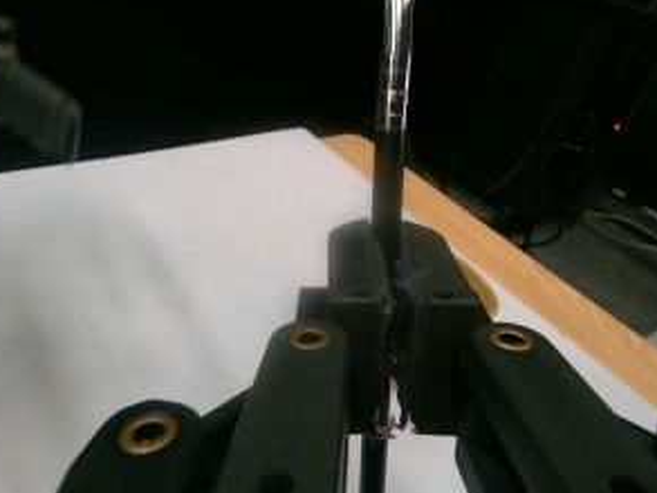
Query: How much distance separates the camera from the spot at <537, 166>? Tell me briefly.
Result: I'd estimate 1518 mm.
Query: In terms of distance to the camera, which is greater: the spot at <478, 451> or the thin black pen at <391, 151>? Tell me briefly.
Result: It's the thin black pen at <391, 151>.
Query: Where along the depth axis is the spot at <472, 373>, counting from the camera? Tell me briefly.
Result: Estimated at 72 mm.
Query: In terms of distance to the camera, which is greater: the spot at <198, 276> or the spot at <182, 422>? Tell me briefly.
Result: The spot at <198, 276> is further away.
Query: Which is closer: the spot at <54, 126>, the spot at <480, 254>? Tell me briefly.
Result: The spot at <54, 126>, I think.
Query: How long would a straight line from the thin black pen at <391, 151> to the spot at <478, 451> be? Tell me briefly.
Result: 56 mm or so.
Query: I'd like to know the distance between the spot at <472, 373> and the spot at <182, 422>. Tell me briefly.
Result: My estimate is 41 mm.
